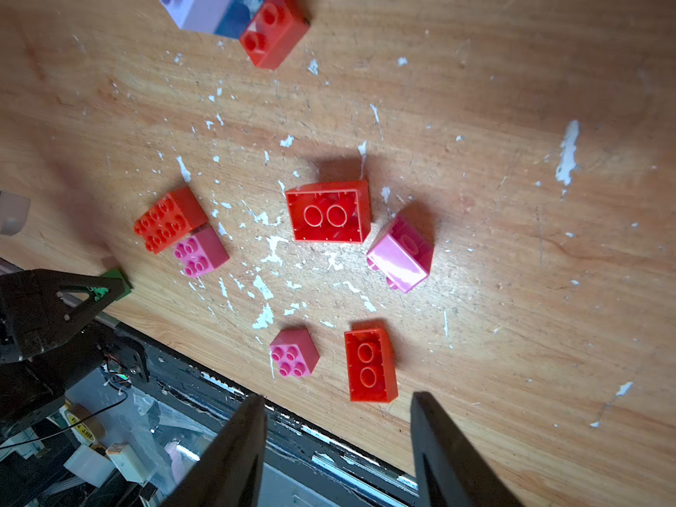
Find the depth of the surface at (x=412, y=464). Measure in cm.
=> 28cm from the camera.
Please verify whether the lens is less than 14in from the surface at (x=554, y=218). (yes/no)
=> Yes.
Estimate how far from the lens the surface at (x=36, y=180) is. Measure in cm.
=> Estimated at 32cm.
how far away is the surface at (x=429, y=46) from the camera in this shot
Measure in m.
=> The camera is 0.14m from the surface at (x=429, y=46).
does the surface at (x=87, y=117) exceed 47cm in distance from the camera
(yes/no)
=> No.
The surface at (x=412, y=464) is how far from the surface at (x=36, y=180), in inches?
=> The distance is about 20in.
